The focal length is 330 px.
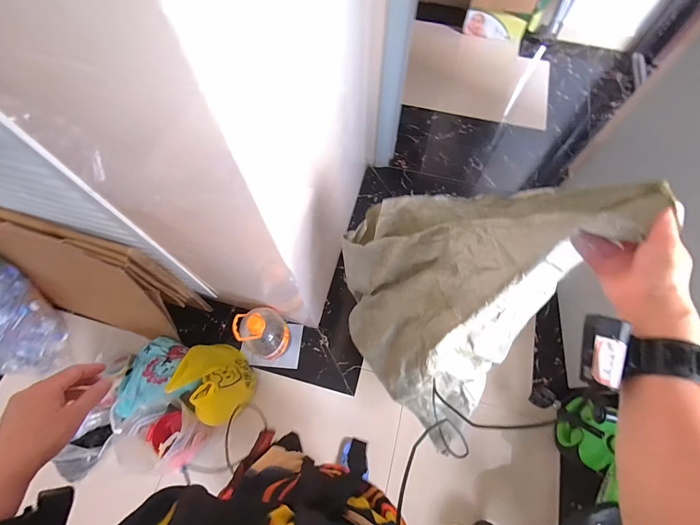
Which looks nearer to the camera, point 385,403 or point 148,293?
point 148,293

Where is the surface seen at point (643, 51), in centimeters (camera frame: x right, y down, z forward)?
(169.7, -121.6, 191.6)

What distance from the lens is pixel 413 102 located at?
2.46 m

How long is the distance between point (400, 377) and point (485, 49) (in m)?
2.25

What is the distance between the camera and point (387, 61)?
121.9 centimetres

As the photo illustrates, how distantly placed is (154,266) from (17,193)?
50.1 cm

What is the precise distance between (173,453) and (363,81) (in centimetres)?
143.8

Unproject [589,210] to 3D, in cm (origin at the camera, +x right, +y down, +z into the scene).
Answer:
(32.9, -7.2, 45.5)

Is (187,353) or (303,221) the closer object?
(303,221)

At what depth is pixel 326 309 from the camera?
1.42 metres

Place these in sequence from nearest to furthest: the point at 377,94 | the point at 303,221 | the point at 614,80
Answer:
the point at 303,221
the point at 377,94
the point at 614,80

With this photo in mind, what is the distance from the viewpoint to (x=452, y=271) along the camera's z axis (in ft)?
1.89

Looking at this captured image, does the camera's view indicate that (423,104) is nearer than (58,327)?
No

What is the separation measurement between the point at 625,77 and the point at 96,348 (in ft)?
10.06

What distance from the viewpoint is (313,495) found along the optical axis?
14.22 inches

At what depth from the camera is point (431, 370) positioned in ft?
2.23

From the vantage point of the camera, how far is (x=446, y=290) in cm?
57.8

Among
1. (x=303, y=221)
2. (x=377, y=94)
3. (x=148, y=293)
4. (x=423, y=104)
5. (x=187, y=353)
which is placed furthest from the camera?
(x=423, y=104)

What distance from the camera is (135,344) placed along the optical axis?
1.56 metres

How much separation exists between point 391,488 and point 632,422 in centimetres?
109.1

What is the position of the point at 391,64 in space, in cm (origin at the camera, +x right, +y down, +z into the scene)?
(15.5, -73.7, 123.3)

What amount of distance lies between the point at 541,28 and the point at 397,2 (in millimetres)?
1537

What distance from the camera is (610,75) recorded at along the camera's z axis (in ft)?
6.58
